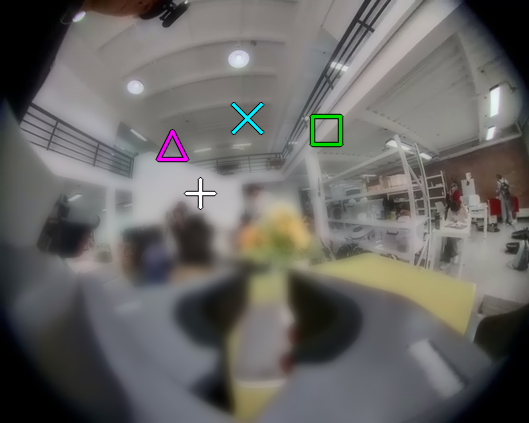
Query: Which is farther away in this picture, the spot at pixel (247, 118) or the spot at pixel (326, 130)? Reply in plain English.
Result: That's the spot at pixel (247, 118).
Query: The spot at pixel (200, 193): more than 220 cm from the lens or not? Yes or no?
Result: Yes.
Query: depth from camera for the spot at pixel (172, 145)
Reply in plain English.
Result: It's roughly 544 cm from the lens.
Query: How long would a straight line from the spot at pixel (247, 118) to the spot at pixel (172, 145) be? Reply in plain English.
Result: Looks like 432 cm.
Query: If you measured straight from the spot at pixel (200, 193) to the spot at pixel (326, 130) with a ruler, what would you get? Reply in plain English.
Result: About 339 cm apart.
